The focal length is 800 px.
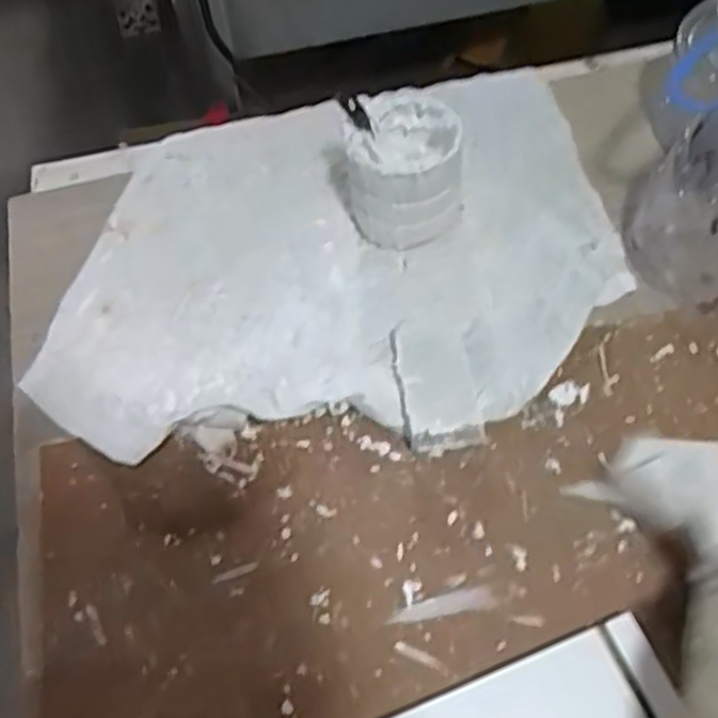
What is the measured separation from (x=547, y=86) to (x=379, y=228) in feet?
0.60

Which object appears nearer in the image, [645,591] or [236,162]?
[645,591]

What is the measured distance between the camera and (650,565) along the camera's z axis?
36.4cm

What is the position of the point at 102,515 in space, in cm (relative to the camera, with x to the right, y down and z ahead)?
(-12.5, 7.7, 38.8)

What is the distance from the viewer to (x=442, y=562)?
368 mm

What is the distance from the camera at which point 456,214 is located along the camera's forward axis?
1.557 ft

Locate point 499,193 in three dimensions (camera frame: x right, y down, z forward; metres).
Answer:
(0.083, -0.097, 0.473)

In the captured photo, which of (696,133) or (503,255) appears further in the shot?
(503,255)

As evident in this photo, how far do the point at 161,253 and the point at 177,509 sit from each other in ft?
0.54

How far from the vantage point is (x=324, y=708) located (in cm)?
33.6

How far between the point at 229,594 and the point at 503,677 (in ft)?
0.41

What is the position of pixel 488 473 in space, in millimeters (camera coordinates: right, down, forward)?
(63, 56, 391)

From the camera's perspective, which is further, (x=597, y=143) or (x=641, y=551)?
(x=597, y=143)

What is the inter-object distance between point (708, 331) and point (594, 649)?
18.6 centimetres

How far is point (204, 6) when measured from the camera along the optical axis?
3.866 ft

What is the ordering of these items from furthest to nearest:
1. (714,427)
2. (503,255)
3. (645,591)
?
1. (503,255)
2. (714,427)
3. (645,591)

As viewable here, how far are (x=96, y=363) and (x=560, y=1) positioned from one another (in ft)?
4.54

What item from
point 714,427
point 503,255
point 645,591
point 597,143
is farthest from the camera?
point 597,143

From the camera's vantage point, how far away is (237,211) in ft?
1.62

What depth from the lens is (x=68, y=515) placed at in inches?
15.42

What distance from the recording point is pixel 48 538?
38.7cm

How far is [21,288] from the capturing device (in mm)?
467

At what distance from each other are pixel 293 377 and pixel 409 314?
0.235ft
